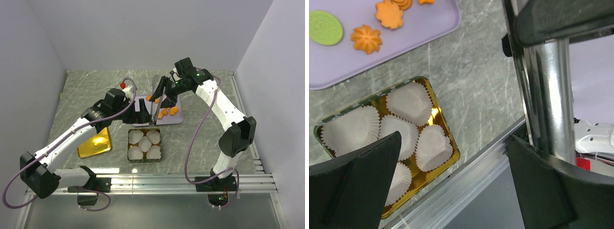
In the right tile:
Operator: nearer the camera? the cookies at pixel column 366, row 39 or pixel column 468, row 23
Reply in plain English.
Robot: Looks like the cookies at pixel column 366, row 39.
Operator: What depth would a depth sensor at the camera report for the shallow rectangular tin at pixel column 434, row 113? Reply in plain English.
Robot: Around 33.6 cm.
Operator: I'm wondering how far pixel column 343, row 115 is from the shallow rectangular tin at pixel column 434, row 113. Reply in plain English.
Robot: Around 14.0 cm, point to point.
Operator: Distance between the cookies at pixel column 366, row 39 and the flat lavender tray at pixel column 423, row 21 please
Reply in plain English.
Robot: Looks like 11.2 cm.
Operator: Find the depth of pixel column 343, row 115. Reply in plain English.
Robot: The camera is 26.3 cm from pixel column 343, row 115.
